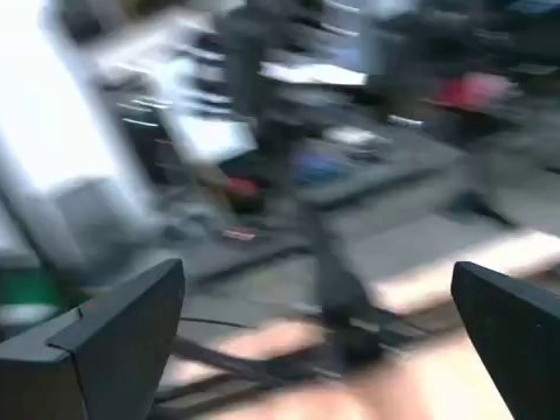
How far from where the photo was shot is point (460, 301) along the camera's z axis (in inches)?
4.00

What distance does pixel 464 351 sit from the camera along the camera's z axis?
533 millimetres

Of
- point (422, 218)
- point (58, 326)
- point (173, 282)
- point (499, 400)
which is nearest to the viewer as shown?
point (58, 326)

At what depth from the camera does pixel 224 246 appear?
1.16 m

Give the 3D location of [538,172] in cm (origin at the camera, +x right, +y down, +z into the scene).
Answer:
(194.4, -28.5, 276.7)

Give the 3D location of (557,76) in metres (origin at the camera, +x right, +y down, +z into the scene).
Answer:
(1.400, -0.675, 1.850)

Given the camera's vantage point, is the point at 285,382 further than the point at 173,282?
Yes

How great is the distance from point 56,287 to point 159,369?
537mm

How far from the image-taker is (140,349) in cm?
8.1

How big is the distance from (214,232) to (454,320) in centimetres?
89.1

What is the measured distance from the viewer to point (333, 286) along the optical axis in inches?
21.28

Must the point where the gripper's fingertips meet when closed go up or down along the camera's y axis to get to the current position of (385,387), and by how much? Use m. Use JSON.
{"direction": "down", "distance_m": 0.234}

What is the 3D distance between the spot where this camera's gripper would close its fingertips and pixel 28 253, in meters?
0.55

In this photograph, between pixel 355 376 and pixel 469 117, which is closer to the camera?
pixel 355 376

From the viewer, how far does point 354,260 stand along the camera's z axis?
2608 mm

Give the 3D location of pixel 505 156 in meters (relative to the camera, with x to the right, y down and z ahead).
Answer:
(2.000, -0.471, 3.274)

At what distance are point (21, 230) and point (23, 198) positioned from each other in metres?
0.04

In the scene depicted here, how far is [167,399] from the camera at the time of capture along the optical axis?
2.203ft

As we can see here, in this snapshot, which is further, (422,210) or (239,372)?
(422,210)

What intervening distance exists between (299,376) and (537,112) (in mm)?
3694

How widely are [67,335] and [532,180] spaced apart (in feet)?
10.63

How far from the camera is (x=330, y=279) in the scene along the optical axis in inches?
21.46

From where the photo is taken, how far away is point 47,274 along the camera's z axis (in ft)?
1.75

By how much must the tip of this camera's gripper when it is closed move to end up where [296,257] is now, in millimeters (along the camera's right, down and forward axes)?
(32, 108, 909)

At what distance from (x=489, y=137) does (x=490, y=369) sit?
12.698ft

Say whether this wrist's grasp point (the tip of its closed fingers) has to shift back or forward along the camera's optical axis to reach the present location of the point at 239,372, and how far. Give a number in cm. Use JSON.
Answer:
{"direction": "forward", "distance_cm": 48.2}

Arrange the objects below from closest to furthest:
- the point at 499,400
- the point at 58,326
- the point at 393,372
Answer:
the point at 58,326 → the point at 499,400 → the point at 393,372
